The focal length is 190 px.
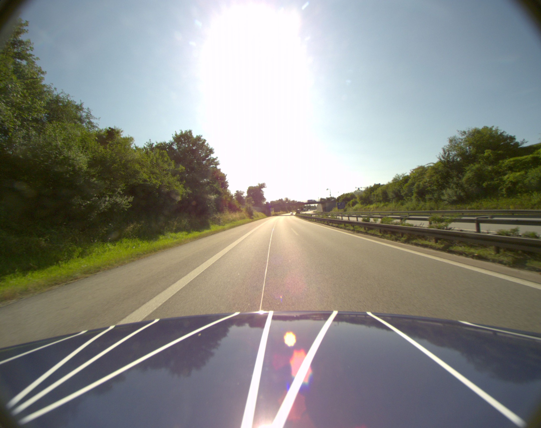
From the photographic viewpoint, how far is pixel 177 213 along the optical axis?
22.8 m

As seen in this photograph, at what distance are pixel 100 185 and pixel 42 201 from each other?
8.39 feet

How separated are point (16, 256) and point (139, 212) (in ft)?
28.8

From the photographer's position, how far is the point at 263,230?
1864 cm

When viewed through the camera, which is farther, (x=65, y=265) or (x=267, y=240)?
(x=267, y=240)

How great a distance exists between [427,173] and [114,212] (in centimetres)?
4335

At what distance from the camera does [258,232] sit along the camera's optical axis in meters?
16.2

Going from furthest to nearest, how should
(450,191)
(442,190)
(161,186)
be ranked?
(442,190) → (450,191) → (161,186)

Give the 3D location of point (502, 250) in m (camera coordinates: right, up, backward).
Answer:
(5.99, -0.88, -4.93)

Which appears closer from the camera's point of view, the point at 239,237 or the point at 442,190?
the point at 239,237

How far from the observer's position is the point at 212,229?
21.8 meters

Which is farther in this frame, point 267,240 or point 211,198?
point 211,198

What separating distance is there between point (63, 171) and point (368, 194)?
184ft

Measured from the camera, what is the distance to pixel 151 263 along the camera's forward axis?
675 cm

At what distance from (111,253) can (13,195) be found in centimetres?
468

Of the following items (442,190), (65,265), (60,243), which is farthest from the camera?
(442,190)

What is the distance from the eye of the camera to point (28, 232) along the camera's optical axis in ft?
26.1

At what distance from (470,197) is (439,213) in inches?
207

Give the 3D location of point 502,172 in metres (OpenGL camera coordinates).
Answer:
(25.21, 4.73, -20.74)

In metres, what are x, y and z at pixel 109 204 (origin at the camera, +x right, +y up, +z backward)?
(-9.77, 0.71, -11.41)

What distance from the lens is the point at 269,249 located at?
8858mm

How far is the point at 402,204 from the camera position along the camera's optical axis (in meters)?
35.6

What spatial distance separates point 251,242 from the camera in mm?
10826
